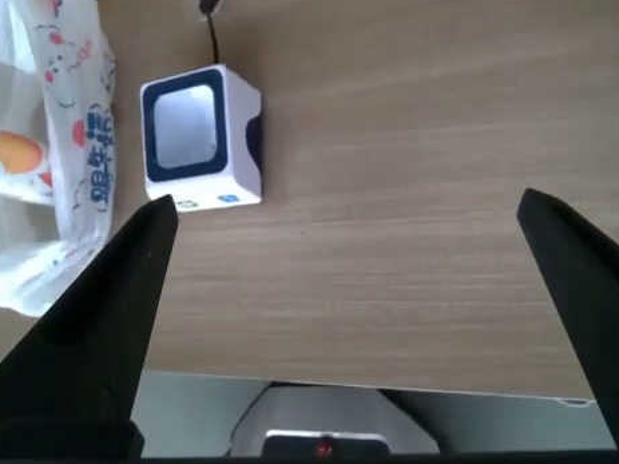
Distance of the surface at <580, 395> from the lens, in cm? I'd estimate 28.3 cm.
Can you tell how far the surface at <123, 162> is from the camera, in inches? The surface at <123, 162> sits about 18.8 in away.
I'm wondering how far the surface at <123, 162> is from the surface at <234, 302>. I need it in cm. It comes to 21.8 cm.
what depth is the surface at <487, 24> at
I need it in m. Close to 0.345 m.
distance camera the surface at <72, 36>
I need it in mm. Depth: 457 mm.
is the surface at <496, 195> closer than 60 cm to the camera Yes
